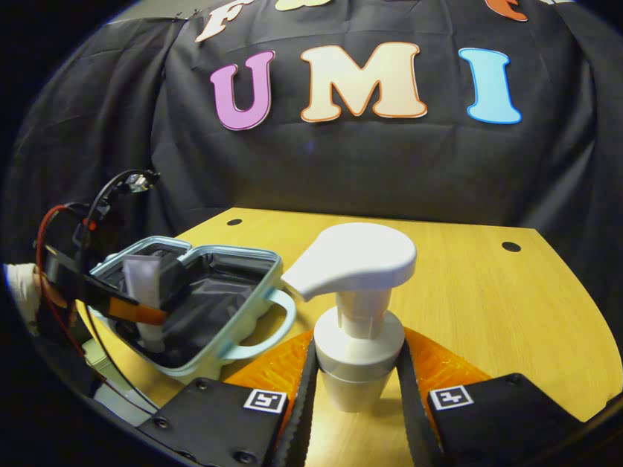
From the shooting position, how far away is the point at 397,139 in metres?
0.616

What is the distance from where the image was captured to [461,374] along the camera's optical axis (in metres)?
0.071

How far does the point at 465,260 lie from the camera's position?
465mm

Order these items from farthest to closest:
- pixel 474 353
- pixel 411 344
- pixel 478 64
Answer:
pixel 478 64, pixel 474 353, pixel 411 344

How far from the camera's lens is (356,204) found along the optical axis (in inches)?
29.80

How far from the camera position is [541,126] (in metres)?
0.395

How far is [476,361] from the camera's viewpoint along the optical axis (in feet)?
0.748

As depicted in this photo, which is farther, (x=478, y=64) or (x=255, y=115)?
(x=255, y=115)

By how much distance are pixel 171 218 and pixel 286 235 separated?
615 millimetres

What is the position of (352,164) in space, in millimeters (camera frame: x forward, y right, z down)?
(700, 122, -243)

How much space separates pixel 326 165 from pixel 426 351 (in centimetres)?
70.5

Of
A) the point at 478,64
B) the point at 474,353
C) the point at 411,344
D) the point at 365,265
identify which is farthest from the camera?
the point at 478,64

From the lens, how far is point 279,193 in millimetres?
834

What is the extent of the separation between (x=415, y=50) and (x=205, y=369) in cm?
96.0

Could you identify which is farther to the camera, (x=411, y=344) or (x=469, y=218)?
(x=469, y=218)

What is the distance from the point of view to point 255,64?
0.605 metres

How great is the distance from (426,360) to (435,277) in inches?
15.60

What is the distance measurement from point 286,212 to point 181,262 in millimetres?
464

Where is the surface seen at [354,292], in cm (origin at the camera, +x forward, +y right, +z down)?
(8.4, 1.5, 2.5)

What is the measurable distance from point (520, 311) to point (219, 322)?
1.732 feet

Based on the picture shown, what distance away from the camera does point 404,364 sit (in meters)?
0.094

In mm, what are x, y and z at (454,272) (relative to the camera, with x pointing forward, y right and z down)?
(435, 301, 99)
